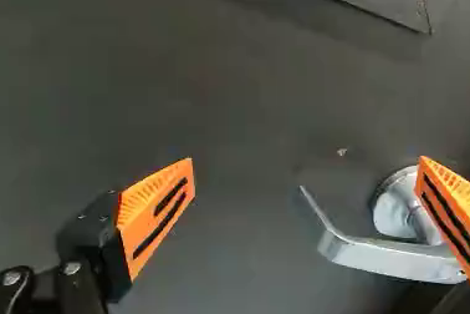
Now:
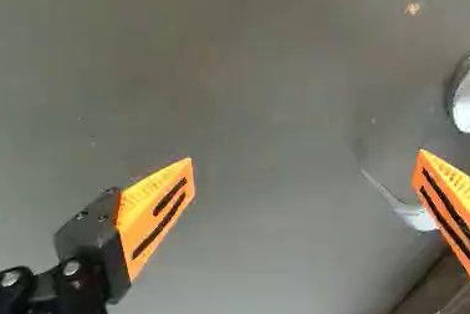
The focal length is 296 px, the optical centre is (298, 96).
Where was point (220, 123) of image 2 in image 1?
[197, 227]
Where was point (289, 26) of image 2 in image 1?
[254, 165]
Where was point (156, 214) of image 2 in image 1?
on the gripper
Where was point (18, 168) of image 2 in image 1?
[24, 256]
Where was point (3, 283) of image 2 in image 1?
on the gripper
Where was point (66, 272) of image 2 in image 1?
on the gripper
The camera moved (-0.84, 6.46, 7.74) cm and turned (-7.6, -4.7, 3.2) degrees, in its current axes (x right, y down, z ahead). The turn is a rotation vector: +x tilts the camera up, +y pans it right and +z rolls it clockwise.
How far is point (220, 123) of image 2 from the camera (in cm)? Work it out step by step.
Same point in image 1: (197, 227)
Lens distortion: small
Without the rotation = (197, 227) rotated by (7.6, 4.7, -3.2) degrees = (233, 184)
Parallax in y = 184 - 123 = 61 px
Pixels from centre = 184 - 96 = 88 px
Depth = (focal length * move down - pixels from centre * move ahead) / parallax = (296 * 6.46 - 88 * 7.74) / 61 = (1912.16 - 681.12) / 61 = 1231.04 / 61 = 20.2 cm
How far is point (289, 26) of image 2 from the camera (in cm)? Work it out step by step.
Same point in image 1: (254, 165)
Lens distortion: small
Without the rotation = (254, 165) rotated by (7.6, 4.7, -3.2) degrees = (282, 126)
Parallax in y = 126 - 26 = 100 px
Pixels from centre = 126 - 96 = 30 px
Depth = (focal length * move down - pixels from centre * move ahead) / parallax = (296 * 6.46 - 30 * 7.74) / 100 = (1912.16 - 232.2) / 100 = 1679.96 / 100 = 16.8 cm
